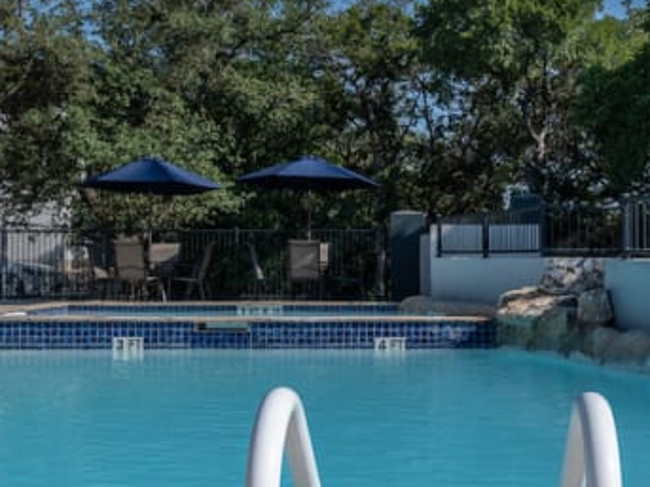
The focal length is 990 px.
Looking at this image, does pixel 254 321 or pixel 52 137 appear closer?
pixel 254 321

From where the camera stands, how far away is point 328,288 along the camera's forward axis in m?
21.5

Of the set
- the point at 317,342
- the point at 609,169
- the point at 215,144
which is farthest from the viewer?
the point at 215,144

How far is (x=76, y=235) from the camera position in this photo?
2210 centimetres

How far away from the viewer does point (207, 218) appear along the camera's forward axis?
22019 millimetres

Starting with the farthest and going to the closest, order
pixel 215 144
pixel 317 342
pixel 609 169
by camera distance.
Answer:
1. pixel 215 144
2. pixel 609 169
3. pixel 317 342

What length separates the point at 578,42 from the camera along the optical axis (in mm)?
20132

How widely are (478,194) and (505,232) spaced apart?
6614mm

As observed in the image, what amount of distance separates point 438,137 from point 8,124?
9.35 meters

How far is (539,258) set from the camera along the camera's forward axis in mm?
15527

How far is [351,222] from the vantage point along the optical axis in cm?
2251

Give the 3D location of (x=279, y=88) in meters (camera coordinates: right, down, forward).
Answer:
(-0.94, -3.36, 21.96)

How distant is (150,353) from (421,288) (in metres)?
7.26

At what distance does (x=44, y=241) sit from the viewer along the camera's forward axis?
25735mm

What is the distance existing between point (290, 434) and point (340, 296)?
19.2 m

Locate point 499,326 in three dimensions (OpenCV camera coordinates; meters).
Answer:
(2.44, 1.16, 13.65)

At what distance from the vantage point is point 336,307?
18.1 meters

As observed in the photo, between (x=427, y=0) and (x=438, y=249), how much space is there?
6.79 metres

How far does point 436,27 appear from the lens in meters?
21.8

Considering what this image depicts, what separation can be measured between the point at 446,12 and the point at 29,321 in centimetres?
1173

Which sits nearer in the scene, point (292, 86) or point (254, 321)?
point (254, 321)

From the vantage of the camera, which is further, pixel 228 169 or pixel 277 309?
pixel 228 169

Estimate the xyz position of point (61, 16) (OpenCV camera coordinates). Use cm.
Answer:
(-543, -472, 2172)
